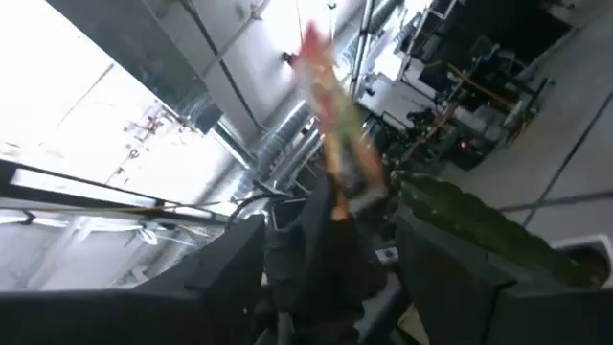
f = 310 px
distance the sachet at 324,105 to the spot at pixel 454,54: 5.74 m
the sachet at 324,105 vs the spot at pixel 477,125 nearer camera: the sachet at 324,105
direct distance the spot at pixel 477,125–the spot at pixel 435,144: 0.66 m
measured distance the spot at pixel 548,231 to the spot at pixel 19,103: 3.53 m
the spot at pixel 454,54 depth (from camera): 4.98 m
